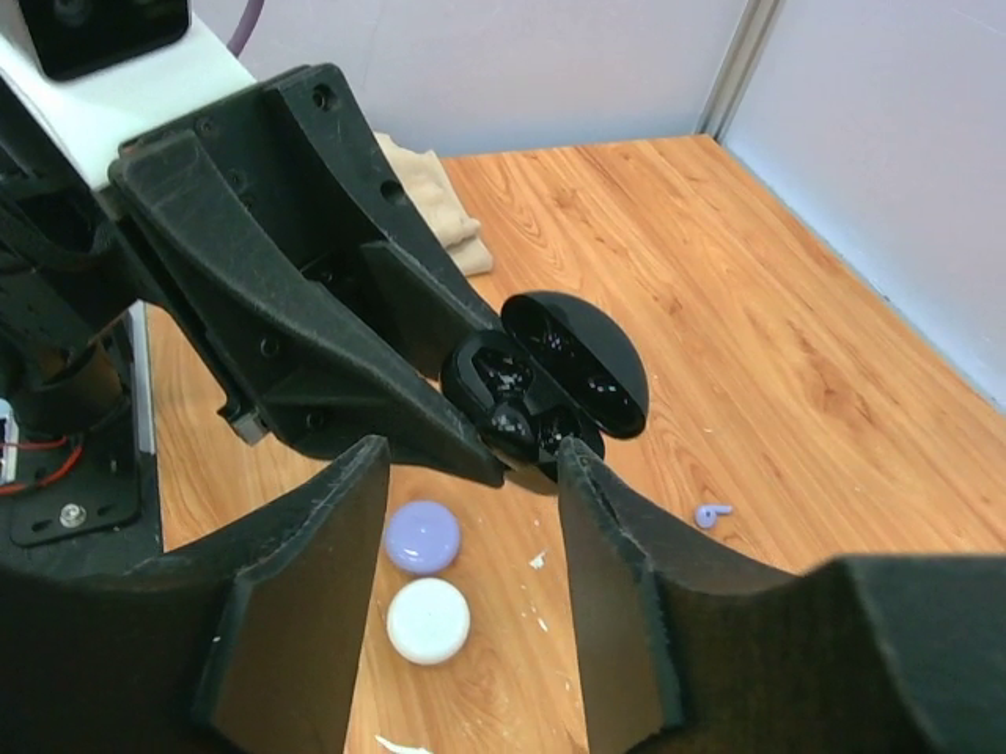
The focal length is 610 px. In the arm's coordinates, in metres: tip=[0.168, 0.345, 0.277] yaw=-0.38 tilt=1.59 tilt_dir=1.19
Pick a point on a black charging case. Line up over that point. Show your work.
Black charging case: pixel (539, 380)
Where the gripper would land: (412, 709)
Error right in the image ≈ 0.016 m
Error up in the image ≈ 0.017 m
Image right, in the arm's axes = (cos(yaw), sin(yaw)) = (cos(-0.38), sin(-0.38)) = (0.929, -0.371)
Image up, in the arm's axes = (-sin(yaw), cos(yaw)) = (0.371, 0.929)
Move = error right * image right + error up * image up = 0.016 * (0.929, -0.371) + 0.017 * (0.371, 0.929) = (0.021, 0.010) m
New position = tip + move = (0.168, 0.345) + (0.021, 0.010) = (0.189, 0.355) m
Distance to move = sqrt(0.021^2 + 0.010^2) = 0.023 m
Already lined up (within 0.02 m)? 0.023 >= 0.02, so no
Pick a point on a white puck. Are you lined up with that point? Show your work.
White puck: pixel (428, 613)
Where the gripper would land: (412, 709)
Error right in the image ≈ 0.004 m
Error up in the image ≈ 0.048 m
Image right, in the arm's axes = (cos(yaw), sin(yaw)) = (cos(-0.38), sin(-0.38)) = (0.929, -0.371)
Image up, in the arm's axes = (-sin(yaw), cos(yaw)) = (0.371, 0.929)
Move = error right * image right + error up * image up = 0.004 * (0.929, -0.371) + 0.048 * (0.371, 0.929) = (0.022, 0.043) m
New position = tip + move = (0.168, 0.345) + (0.022, 0.043) = (0.190, 0.388) m
Distance to move = sqrt(0.022^2 + 0.043^2) = 0.048 m
Lined up (within 0.02 m)? 0.048 >= 0.02, so no
